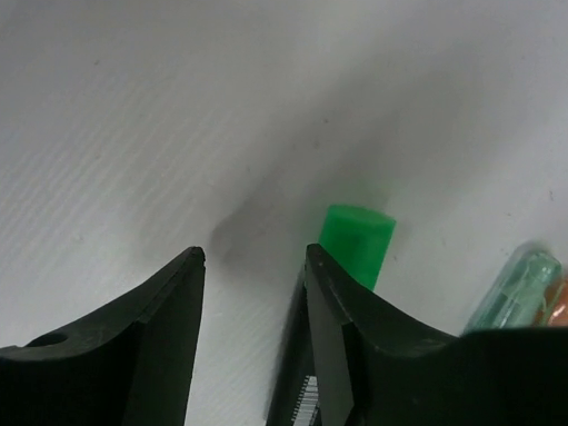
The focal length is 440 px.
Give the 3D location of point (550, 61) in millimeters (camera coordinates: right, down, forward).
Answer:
(97, -55, 160)

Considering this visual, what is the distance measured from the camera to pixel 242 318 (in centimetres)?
17.3

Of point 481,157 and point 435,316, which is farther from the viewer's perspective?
point 435,316

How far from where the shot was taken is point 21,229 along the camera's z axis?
146 millimetres

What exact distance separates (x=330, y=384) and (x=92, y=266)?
104 millimetres

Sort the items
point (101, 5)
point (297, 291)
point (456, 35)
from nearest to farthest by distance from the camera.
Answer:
point (101, 5)
point (456, 35)
point (297, 291)

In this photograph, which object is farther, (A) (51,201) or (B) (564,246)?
(B) (564,246)

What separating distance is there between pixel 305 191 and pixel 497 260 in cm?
8.9

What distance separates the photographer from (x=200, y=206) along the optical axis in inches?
6.08

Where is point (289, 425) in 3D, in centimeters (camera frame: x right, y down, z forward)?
(0.2, 8.9, 18.6)

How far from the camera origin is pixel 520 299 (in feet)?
0.593

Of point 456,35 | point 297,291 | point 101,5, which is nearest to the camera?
point 101,5

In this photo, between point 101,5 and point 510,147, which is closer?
point 101,5

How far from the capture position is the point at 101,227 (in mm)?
151

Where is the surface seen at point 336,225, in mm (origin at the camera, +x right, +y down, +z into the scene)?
(19, 4, 158)

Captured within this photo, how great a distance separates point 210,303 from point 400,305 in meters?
0.078

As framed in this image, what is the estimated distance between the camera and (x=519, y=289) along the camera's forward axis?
0.592 ft

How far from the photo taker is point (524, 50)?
15.6 cm

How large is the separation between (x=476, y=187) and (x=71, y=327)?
14.9 centimetres

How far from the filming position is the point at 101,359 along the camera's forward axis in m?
0.060

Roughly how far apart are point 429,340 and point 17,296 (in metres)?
0.144

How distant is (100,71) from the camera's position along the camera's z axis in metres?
0.134

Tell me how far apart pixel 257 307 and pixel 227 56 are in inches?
3.68
